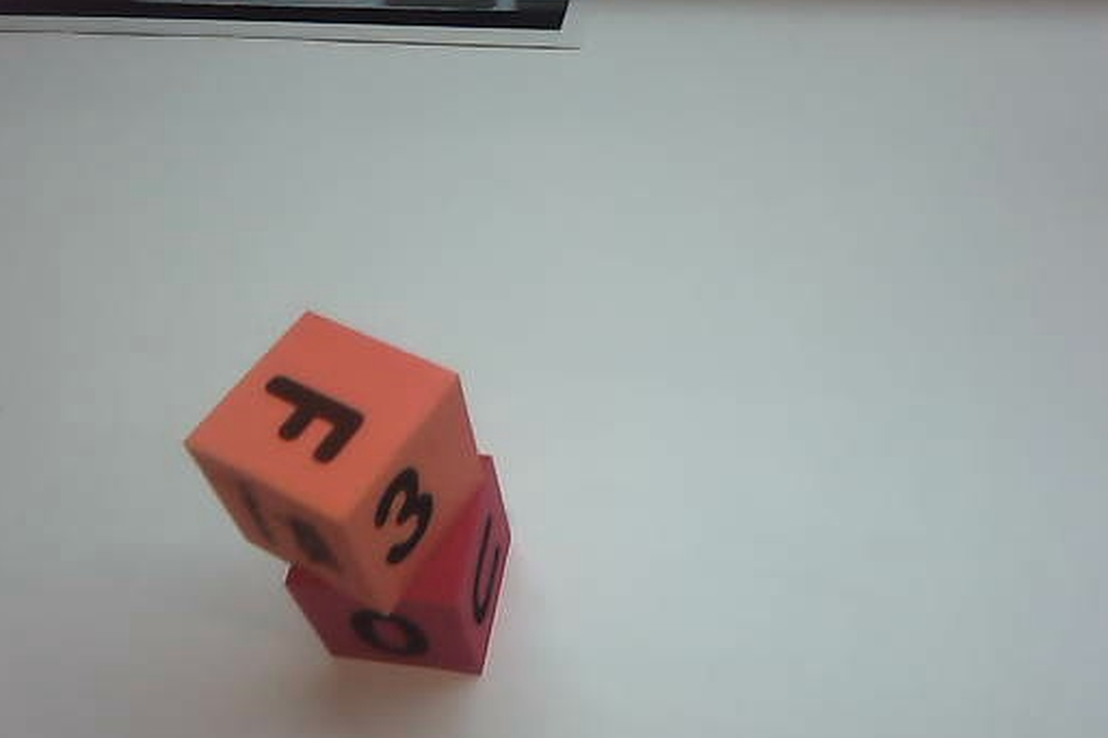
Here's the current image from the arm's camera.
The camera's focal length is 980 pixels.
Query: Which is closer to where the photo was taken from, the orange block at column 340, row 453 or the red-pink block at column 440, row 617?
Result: the orange block
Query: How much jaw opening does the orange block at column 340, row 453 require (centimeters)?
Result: 6.8 cm
